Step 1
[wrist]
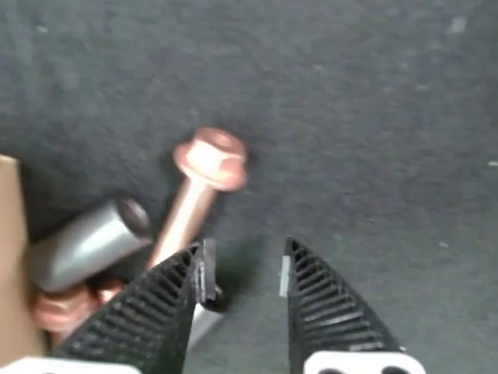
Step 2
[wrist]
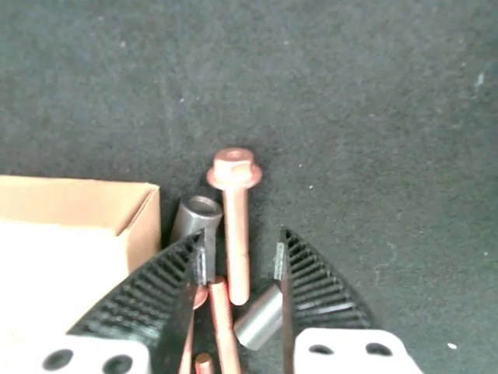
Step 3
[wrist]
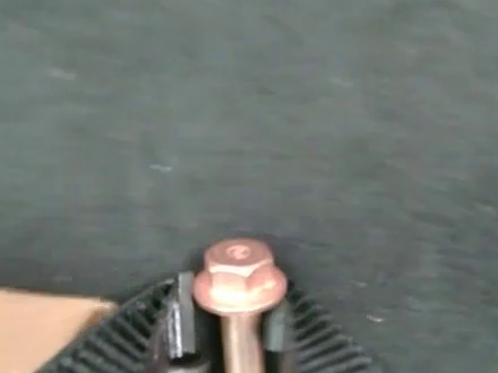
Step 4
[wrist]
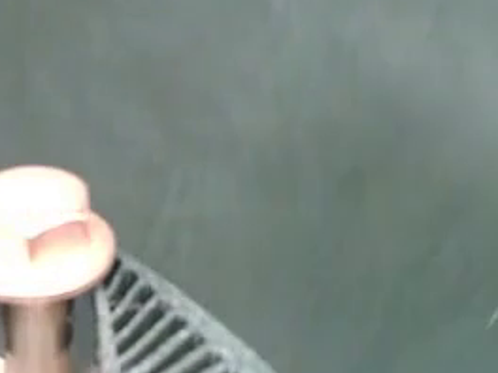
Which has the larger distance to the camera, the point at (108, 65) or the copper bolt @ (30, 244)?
point at (108, 65)

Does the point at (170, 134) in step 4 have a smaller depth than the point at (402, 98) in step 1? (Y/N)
N.

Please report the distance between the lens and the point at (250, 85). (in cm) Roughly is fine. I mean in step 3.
9

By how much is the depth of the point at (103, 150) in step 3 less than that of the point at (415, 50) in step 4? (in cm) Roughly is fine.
26

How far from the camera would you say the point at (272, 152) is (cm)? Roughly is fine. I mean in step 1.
14

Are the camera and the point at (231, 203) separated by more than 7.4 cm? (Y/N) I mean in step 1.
Y.

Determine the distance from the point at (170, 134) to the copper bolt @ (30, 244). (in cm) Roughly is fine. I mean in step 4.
25

